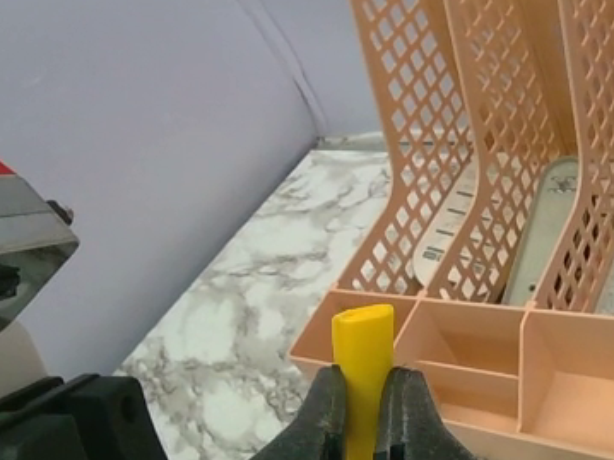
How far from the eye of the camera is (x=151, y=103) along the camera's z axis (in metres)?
0.776

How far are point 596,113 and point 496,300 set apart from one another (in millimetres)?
155

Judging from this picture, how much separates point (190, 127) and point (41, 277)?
64.3 cm

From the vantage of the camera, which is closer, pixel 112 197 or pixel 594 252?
pixel 594 252

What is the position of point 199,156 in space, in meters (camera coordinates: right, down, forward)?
(-0.123, -0.084, 0.820)

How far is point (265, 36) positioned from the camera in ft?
2.800

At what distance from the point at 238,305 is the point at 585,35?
427mm

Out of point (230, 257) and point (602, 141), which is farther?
point (230, 257)

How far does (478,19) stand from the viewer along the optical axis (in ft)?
1.614

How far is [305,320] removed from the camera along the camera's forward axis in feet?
2.093

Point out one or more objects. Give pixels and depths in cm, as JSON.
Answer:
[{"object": "yellow cap", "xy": [361, 356], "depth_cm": 13.6}]

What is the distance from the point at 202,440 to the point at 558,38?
1.467 feet

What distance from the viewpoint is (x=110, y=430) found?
0.188m

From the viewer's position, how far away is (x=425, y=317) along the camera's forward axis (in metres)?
0.445

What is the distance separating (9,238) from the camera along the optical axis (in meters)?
0.159

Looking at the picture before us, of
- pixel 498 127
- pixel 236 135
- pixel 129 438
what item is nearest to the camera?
pixel 129 438

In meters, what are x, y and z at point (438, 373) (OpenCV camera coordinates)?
(0.088, 0.096, 0.438)

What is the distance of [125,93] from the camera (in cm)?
75.7
